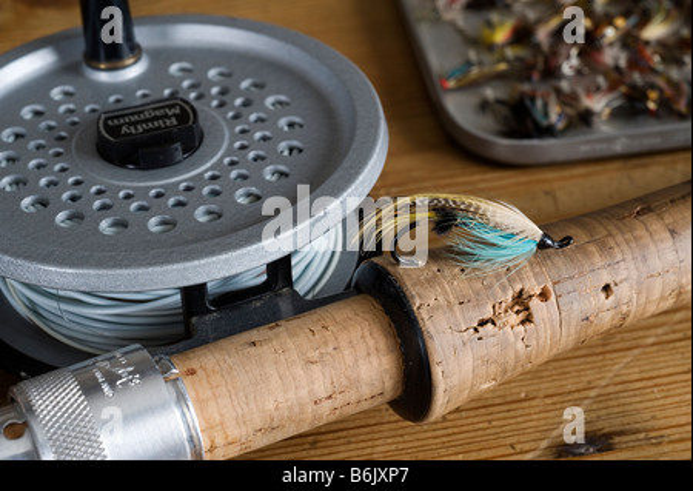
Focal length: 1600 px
Looking at the fly with teal hackle at (464, 230), how wide is it?

1.8 cm

Give me the longest visible dimension of the fly with teal hackle at (464, 230).

4.7 cm

